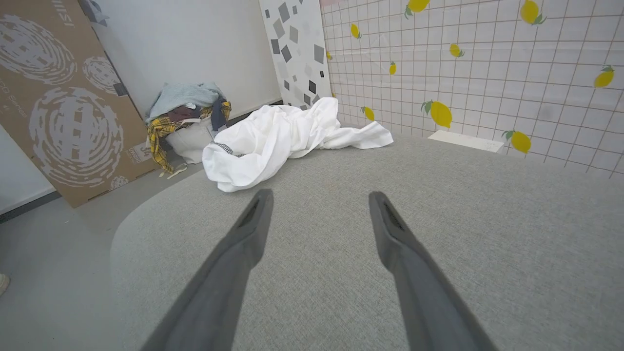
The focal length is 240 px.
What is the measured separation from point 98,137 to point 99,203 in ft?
1.20

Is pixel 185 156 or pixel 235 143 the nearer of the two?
pixel 235 143

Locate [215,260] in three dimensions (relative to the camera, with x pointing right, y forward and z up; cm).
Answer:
(-2.9, 7.3, -2.6)

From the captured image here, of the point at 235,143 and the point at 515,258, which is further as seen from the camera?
the point at 235,143

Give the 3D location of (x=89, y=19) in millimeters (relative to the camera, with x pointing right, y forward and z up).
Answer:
(-1122, 1139, 777)

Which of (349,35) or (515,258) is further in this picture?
(349,35)

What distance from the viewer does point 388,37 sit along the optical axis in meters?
0.89

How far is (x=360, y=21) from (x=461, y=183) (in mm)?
902

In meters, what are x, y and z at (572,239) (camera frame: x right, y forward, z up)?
(0.226, 0.199, -0.058)

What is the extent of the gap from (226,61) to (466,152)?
5.908 ft

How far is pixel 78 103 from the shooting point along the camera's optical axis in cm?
113.7

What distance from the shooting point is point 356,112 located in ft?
3.95

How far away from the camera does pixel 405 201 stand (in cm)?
28.0

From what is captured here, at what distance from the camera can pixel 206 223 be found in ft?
1.08

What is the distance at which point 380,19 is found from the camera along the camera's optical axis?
2.903 ft

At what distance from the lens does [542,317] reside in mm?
157

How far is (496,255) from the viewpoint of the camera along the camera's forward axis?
0.662ft

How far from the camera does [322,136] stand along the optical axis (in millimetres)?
411

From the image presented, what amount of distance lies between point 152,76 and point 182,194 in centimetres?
146.4

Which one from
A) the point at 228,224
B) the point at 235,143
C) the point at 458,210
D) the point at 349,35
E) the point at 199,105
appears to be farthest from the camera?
the point at 199,105

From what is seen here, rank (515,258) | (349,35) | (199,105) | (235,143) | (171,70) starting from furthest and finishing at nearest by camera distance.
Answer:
(171,70)
(199,105)
(349,35)
(235,143)
(515,258)

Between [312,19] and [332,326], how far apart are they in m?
1.26

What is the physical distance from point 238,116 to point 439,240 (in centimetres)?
191.8
